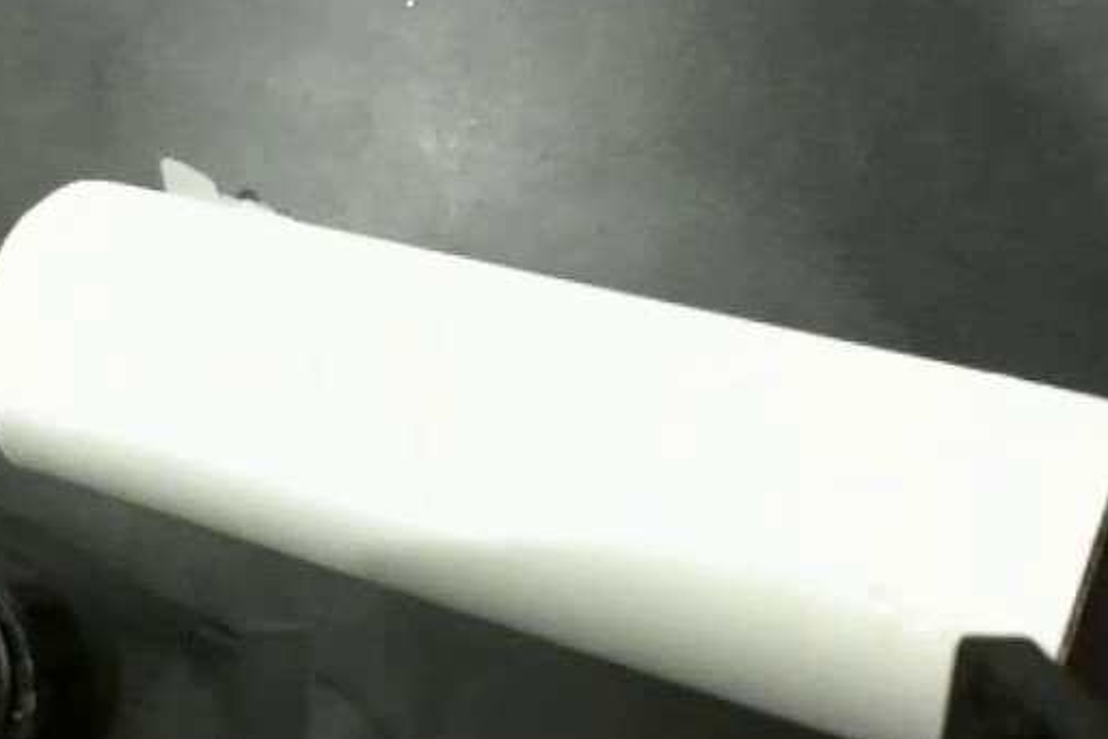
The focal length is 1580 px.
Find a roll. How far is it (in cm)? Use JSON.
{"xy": [748, 504], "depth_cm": 24.9}
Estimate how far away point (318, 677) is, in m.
0.365
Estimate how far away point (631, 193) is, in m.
0.328
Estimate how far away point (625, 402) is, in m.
0.260
